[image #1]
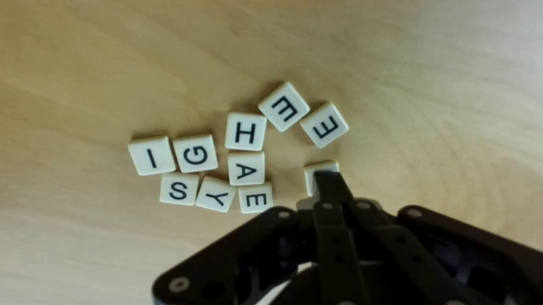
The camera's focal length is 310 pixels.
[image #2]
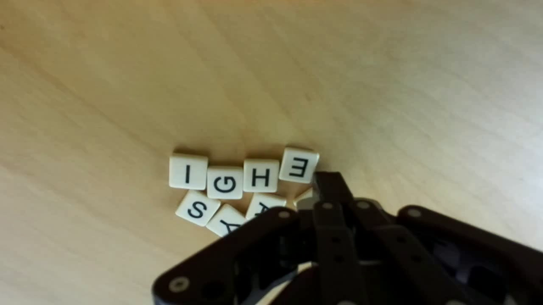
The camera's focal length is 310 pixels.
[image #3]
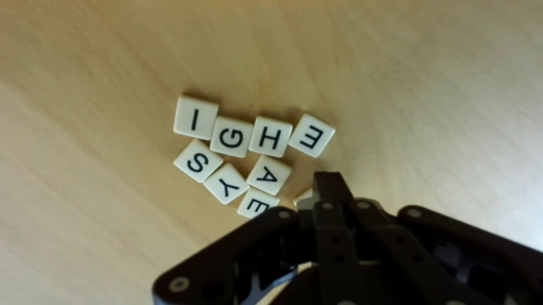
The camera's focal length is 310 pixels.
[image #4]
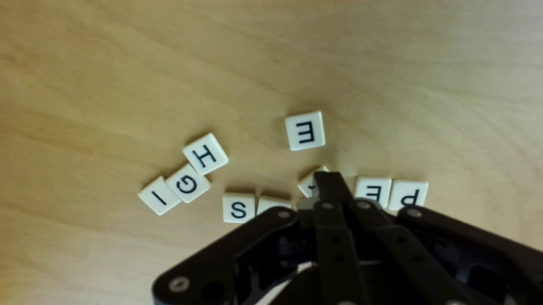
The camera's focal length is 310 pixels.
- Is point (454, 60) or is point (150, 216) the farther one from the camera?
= point (150, 216)
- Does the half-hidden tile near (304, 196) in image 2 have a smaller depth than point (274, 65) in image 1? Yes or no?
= no
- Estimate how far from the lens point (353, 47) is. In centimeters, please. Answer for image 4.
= 14.8
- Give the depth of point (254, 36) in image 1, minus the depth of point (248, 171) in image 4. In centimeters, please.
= -4.1
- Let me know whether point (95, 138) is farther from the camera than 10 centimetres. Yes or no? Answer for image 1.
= yes
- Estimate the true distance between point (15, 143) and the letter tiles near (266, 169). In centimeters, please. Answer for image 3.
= 12.5
